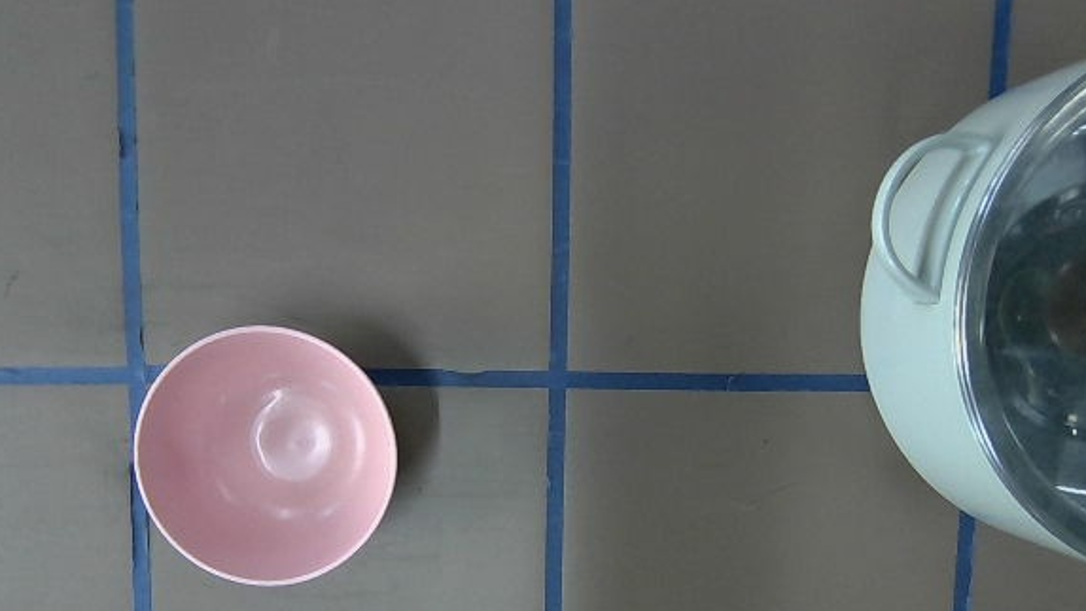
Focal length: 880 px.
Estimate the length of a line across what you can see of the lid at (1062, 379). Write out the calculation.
Physical size ≈ 18.7 cm
Edge pixels: (1062, 95), (1062, 540)
Apparent size = 540 - 95 = 445 px
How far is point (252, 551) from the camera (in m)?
0.47
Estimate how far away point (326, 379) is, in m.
0.48
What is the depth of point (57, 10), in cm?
47.7
